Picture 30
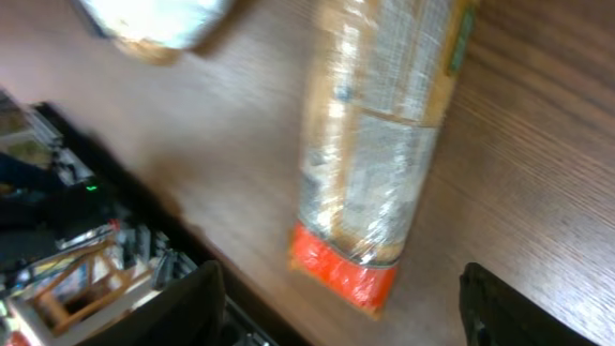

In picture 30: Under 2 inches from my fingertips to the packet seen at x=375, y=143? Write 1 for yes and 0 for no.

0

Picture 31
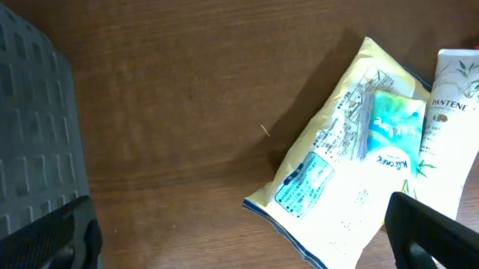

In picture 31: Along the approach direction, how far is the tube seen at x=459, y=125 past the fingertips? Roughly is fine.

7 inches

